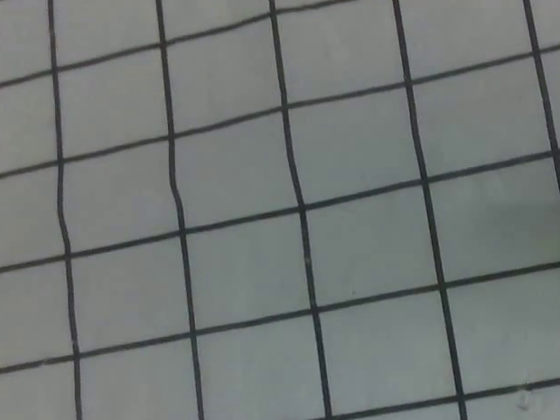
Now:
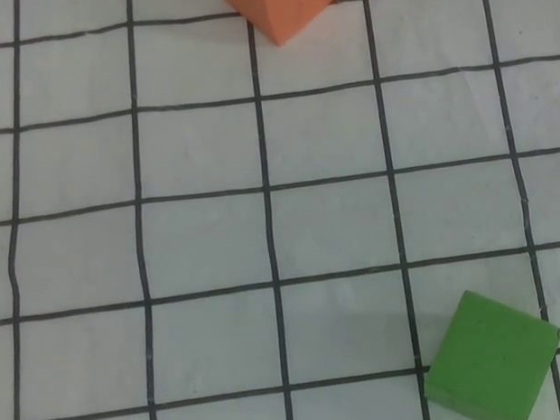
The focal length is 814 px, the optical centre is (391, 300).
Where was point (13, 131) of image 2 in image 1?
[160, 46]
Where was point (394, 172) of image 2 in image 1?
[540, 53]
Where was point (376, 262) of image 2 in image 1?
[526, 151]
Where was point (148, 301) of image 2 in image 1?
[302, 206]
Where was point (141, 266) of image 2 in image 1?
[292, 172]
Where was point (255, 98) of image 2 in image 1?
out of view
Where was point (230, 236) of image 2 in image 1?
[376, 135]
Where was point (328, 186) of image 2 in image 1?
[472, 75]
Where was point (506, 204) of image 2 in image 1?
out of view
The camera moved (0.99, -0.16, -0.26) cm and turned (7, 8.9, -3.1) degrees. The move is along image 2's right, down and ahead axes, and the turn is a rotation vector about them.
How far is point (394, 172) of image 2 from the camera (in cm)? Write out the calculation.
Match in image 1: (540, 53)
Lens distortion: small
Corrected for the turn = (540, 53) rotated by (-7, -8.9, 3.1) degrees = (419, 166)
Shift in x = 419 - 394 = 25 px
Pixels from centre = 419 - 391 = 28 px
Depth = (focal length · move right - pixels from centre · move ahead) / shift = (814 · 0.99 - 28 · (-0.26)) / 25 = (805.86 - (-7.28)) / 25 = 813.14 / 25 = 32.5 cm
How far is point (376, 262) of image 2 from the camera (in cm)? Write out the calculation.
Match in image 1: (526, 151)
Lens distortion: small
Corrected for the turn = (526, 151) rotated by (-7, -8.9, 3.1) degrees = (402, 257)
Shift in x = 402 - 376 = 26 px
Pixels from centre = 402 - 391 = 11 px
Depth = (focal length · move right - pixels from centre · move ahead) / shift = (814 · 0.99 - 11 · (-0.26)) / 26 = (805.86 - (-2.86)) / 26 = 808.72 / 26 = 31.1 cm
